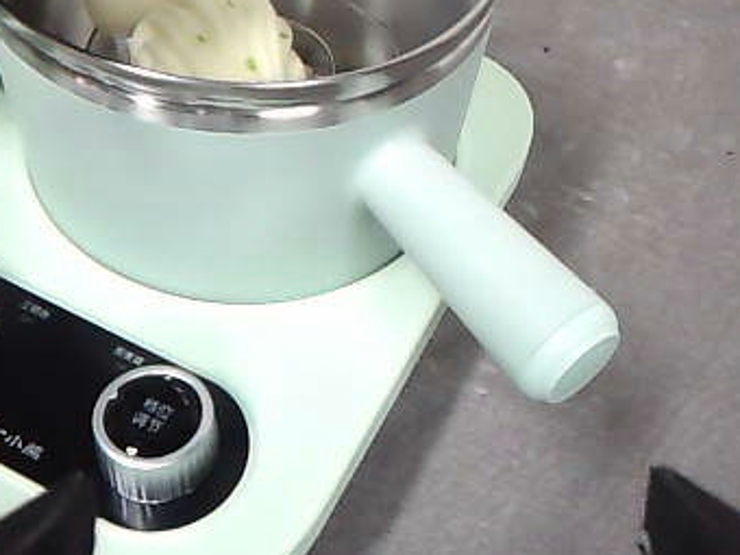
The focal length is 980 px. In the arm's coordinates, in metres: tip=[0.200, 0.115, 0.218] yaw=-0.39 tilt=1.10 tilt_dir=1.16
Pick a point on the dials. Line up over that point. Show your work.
Dials: at (159, 436)
Going straight down, the gripper lands: below the image
Error right in the image ≈ -0.053 m
Error up in the image ≈ 0.083 m
Image right, in the arm's axes = (cos(yaw), sin(yaw)) = (cos(-0.39), sin(-0.39)) = (0.925, -0.380)
Image up, in the arm's axes = (-sin(yaw), cos(yaw)) = (0.380, 0.925)
Move = error right · image right + error up · image up = -0.053 · (0.925, -0.380) + 0.083 · (0.380, 0.925) = (-0.017, 0.097) m
Target = tip + move = (0.200, 0.115) + (-0.017, 0.097) = (0.183, 0.212) m
Distance to move = √((-0.017)² + 0.097²) = 0.098 m
Lined up already (within 0.02 m)? 0.098 ≥ 0.02, so no
